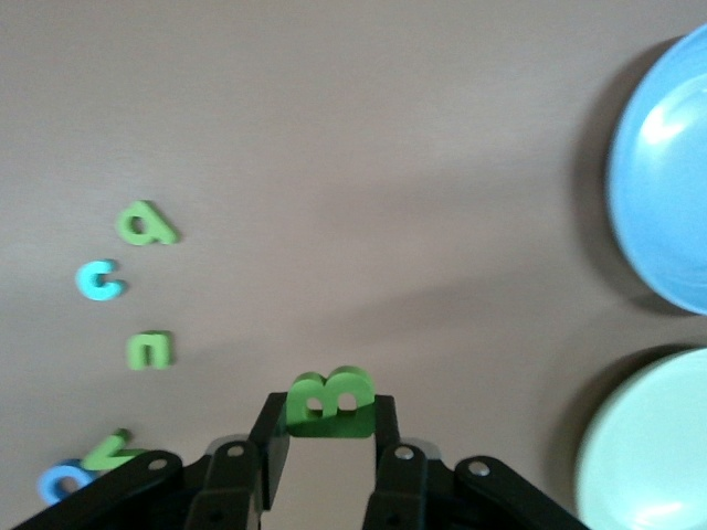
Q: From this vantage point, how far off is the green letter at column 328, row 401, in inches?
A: 5.9 in.
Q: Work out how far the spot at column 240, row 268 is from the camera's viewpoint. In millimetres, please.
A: 280 mm.
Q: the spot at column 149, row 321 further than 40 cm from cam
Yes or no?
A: No.
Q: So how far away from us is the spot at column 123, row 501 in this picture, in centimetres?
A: 9.5 cm.
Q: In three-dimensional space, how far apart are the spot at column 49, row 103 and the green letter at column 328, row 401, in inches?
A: 9.8 in.
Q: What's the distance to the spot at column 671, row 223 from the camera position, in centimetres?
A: 30.1 cm.
